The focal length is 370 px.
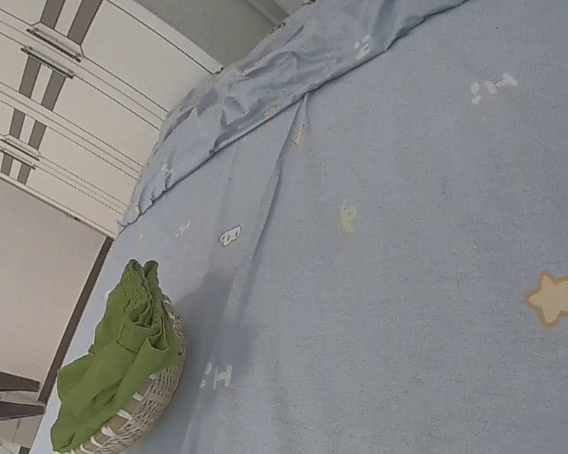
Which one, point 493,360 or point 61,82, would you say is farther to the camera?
point 61,82

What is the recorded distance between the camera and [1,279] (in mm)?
2661

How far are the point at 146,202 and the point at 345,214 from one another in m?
0.861

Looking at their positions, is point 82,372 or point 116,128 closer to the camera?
point 82,372

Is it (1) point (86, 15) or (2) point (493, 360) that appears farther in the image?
(1) point (86, 15)

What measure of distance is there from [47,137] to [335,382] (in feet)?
6.430

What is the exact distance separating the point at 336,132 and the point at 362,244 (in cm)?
22.3

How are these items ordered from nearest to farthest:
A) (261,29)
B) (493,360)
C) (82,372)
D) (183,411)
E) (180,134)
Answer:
1. (493,360)
2. (183,411)
3. (82,372)
4. (180,134)
5. (261,29)

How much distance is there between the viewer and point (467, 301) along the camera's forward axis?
0.261 meters

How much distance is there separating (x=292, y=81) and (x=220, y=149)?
0.245 metres

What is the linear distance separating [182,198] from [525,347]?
81.8 centimetres

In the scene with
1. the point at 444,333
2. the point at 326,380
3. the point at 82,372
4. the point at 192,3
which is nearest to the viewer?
the point at 444,333

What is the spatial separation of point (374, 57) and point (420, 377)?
0.504 metres

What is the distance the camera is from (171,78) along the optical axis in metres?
1.381

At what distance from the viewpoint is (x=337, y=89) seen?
24.20 inches

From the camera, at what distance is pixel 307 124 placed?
62.2 cm

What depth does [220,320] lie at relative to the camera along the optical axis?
0.465 meters

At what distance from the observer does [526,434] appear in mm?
179

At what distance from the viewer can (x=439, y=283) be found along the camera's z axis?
287mm

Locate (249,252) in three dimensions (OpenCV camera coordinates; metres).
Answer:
(-0.047, 0.034, 0.518)

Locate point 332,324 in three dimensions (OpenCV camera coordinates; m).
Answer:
(0.046, 0.086, 0.336)

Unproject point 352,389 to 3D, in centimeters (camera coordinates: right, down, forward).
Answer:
(5.8, 12.4, 27.8)

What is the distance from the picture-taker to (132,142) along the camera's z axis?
5.511 feet
